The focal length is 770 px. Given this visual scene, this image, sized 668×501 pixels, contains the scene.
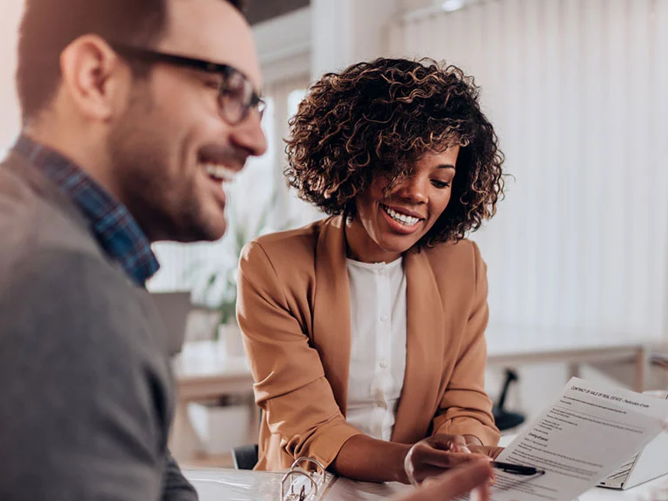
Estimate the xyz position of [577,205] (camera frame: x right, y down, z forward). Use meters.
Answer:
(1.16, -0.21, 3.57)

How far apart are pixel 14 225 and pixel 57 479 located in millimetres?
202

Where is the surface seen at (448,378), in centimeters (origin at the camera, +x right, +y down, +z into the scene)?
(24, 27, 162)

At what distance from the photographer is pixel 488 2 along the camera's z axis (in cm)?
390

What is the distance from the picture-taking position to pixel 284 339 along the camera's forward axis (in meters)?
1.50

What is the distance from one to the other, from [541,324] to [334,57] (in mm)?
1876

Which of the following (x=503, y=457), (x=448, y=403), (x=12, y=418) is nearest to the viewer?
(x=12, y=418)

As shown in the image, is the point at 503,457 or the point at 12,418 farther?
the point at 503,457

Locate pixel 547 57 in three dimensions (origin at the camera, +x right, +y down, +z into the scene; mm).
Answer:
(1043, -946, 3665)

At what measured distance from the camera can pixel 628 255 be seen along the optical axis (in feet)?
11.0

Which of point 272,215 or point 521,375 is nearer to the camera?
point 521,375

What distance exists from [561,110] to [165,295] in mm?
2015

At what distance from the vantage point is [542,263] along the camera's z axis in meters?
3.74

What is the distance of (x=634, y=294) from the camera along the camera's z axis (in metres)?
3.33

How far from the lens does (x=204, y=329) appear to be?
602cm

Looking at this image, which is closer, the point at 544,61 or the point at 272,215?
the point at 544,61

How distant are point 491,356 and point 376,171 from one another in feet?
5.56

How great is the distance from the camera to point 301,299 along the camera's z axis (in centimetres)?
154

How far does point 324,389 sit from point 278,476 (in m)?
0.20

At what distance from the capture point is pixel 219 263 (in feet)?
20.2

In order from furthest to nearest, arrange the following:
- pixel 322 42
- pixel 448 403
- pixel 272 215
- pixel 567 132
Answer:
pixel 272 215 → pixel 322 42 → pixel 567 132 → pixel 448 403

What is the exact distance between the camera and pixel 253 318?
4.98 ft

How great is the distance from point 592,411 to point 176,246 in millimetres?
5828
